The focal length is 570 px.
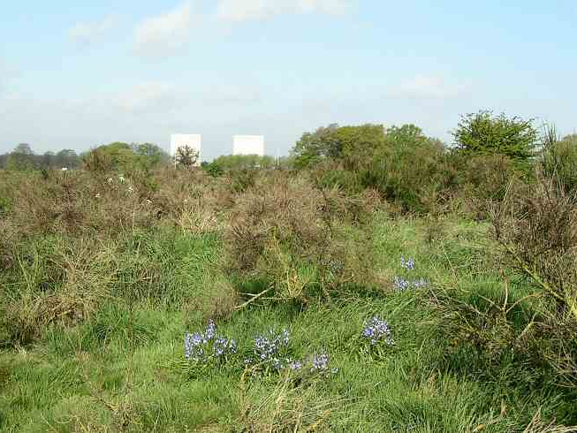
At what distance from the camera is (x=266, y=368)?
4.00 meters

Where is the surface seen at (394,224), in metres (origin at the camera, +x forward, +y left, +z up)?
(9.26, -1.70, -0.13)

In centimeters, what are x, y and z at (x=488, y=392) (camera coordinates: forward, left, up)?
(355, -122, -108)

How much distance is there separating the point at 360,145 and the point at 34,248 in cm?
5322

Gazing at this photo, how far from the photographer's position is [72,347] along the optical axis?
4.78 metres

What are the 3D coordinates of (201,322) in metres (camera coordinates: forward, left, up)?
(5.03, 0.76, -0.94)

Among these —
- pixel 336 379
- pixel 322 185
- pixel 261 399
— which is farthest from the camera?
pixel 322 185

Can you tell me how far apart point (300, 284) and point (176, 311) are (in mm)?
1425

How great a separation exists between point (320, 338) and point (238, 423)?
1.70m

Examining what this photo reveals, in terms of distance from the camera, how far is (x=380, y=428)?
3171mm

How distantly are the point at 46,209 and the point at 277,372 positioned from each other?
194 inches

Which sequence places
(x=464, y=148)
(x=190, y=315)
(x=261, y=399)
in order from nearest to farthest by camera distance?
(x=261, y=399) → (x=190, y=315) → (x=464, y=148)

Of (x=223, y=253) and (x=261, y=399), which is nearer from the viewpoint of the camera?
(x=261, y=399)

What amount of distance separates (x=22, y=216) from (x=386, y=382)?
577 centimetres

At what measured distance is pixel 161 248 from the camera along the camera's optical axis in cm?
678

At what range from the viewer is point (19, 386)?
3.97 metres

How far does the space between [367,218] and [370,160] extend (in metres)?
4.04

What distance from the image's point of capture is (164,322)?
5263 mm

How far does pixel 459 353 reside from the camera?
3.85m

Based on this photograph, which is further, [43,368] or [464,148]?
[464,148]

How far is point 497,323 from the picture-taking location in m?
3.28

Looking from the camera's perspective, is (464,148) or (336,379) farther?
(464,148)

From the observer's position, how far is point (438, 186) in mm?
11438
